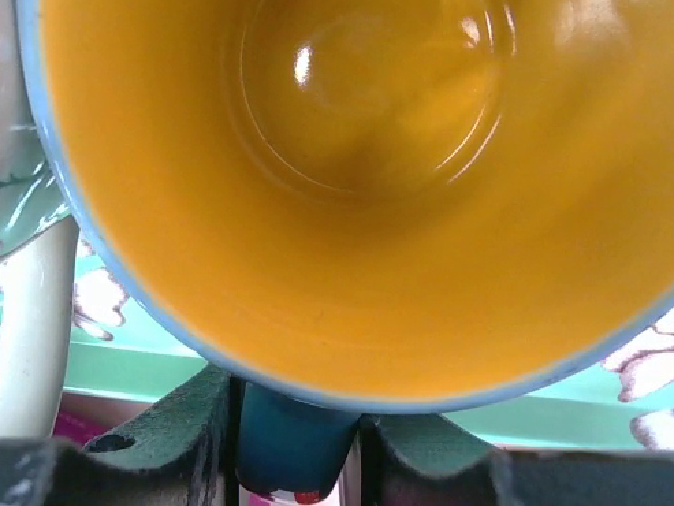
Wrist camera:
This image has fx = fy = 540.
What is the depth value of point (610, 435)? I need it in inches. 7.9 inches
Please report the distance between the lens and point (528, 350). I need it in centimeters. 7.3 centimeters
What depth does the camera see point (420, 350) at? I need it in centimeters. 8.0 centimeters
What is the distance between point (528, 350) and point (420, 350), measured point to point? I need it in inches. 0.6 inches
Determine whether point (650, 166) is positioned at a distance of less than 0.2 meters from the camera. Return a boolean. true
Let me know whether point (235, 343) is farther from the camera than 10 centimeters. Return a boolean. false
